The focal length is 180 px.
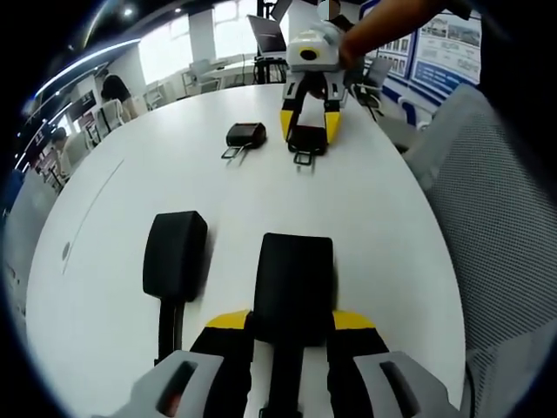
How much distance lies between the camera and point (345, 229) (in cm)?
16.0

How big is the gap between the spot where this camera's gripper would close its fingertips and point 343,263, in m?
0.056

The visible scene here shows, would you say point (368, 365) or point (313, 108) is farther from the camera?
point (313, 108)

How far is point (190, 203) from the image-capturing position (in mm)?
185

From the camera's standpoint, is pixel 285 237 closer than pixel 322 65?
Yes

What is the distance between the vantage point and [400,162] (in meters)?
0.223

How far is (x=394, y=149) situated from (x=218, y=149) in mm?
277

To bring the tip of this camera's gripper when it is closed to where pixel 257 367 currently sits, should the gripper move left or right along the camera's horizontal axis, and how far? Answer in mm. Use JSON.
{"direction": "left", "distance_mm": 23}

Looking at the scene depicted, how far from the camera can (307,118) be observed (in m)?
0.300

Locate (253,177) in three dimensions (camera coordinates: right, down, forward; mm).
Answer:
(-37, -52, 204)

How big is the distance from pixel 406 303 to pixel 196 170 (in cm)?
27.8

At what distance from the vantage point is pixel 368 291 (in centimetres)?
12.6

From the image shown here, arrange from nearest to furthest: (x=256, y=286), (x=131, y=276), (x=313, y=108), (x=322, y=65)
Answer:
1. (x=256, y=286)
2. (x=131, y=276)
3. (x=322, y=65)
4. (x=313, y=108)

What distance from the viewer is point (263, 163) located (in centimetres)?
21.9

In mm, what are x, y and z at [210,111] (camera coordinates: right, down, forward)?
(-188, -278, 370)

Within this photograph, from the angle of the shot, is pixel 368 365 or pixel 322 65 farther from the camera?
pixel 322 65

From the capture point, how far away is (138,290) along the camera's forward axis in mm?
125

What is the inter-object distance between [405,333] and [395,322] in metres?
0.014

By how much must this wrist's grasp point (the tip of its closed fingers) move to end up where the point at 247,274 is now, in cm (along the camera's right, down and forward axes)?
(-3.3, -1.8, 2.3)

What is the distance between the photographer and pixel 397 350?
9.5 cm

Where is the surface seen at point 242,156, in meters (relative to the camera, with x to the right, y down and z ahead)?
(-0.058, -0.089, 0.232)

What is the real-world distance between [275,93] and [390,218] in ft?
1.508

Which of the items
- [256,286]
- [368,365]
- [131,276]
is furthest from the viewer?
[131,276]

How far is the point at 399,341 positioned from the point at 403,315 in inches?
0.86

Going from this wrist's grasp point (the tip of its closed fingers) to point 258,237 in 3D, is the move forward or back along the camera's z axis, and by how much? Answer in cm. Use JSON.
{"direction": "forward", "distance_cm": 4.2}

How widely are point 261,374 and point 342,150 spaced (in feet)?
0.878

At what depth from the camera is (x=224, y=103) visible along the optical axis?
1.308 feet
